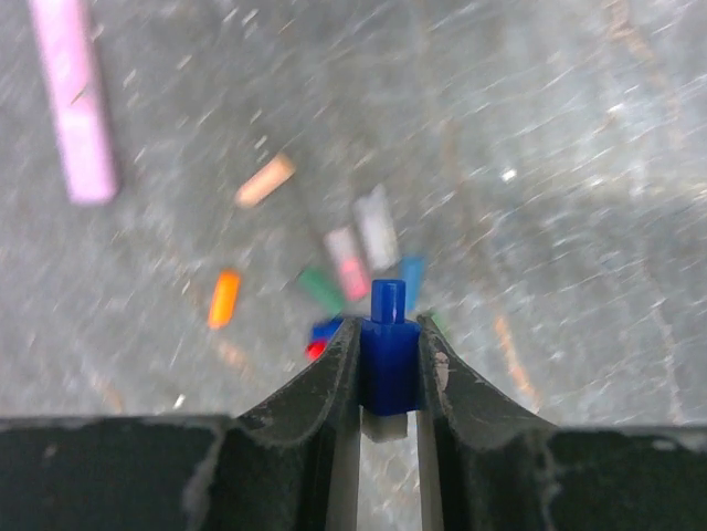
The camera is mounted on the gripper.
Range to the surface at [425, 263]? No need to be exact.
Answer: That's 10 in.
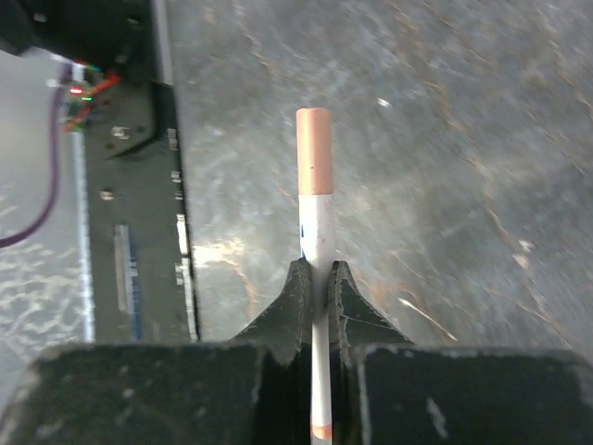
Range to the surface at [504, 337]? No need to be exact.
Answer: That's 7 in.
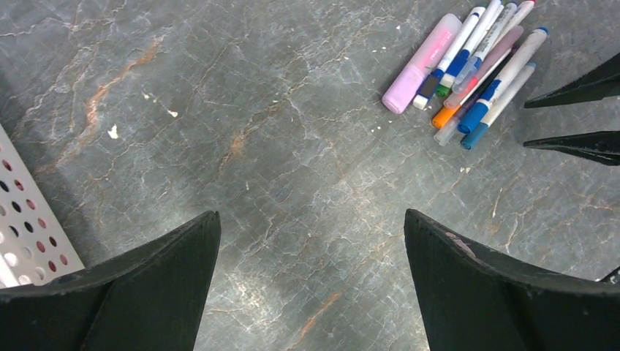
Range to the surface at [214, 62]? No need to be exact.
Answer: That's 10 in.
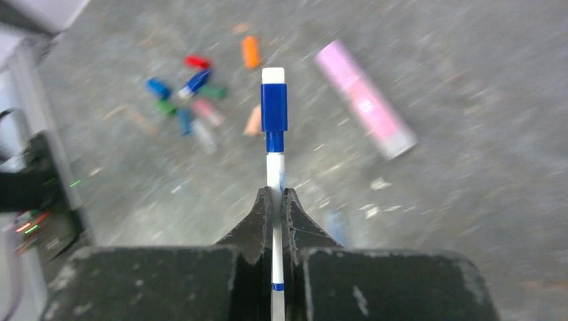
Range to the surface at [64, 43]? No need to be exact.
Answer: That's 19 in.
